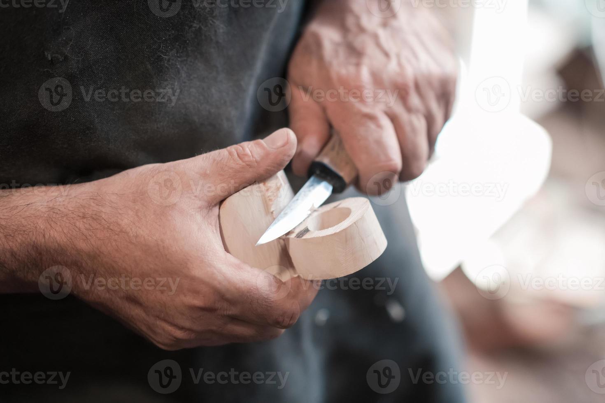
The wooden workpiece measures 5.8 cm across.
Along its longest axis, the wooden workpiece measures 9.5 cm.
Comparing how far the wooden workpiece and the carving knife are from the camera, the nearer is the wooden workpiece.
